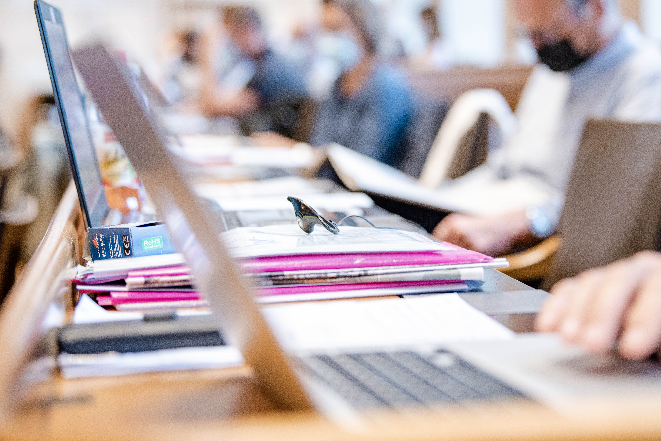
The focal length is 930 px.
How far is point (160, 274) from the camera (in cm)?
74.7
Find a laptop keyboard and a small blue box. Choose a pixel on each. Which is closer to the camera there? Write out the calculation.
Laptop keyboard: pixel (406, 379), depth ≈ 57.2 cm
Small blue box: pixel (129, 240), depth ≈ 78.5 cm
Comparison: 57.2 < 78.5
Closer to the camera: laptop keyboard
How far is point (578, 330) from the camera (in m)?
0.603
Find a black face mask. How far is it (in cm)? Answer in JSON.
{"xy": [560, 56], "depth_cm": 173.6}
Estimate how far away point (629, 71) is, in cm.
161.7
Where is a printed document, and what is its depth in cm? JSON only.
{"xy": [381, 322], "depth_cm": 67.4}
